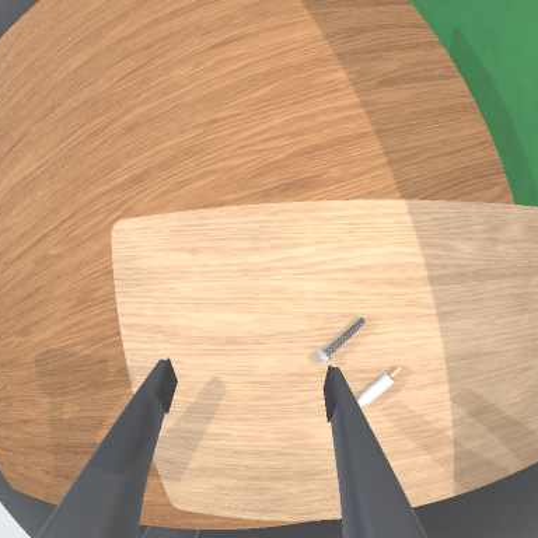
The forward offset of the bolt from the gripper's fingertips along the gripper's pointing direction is 2.3 inches.
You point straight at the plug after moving 3.3 inches right and 2.7 inches down.
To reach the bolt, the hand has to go right.
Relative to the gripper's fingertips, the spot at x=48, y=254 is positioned 8.0 inches left, 0.2 inches up and 4.2 inches forward.
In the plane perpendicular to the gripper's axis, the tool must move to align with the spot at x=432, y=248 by 4.7 inches right and 0.6 inches up.
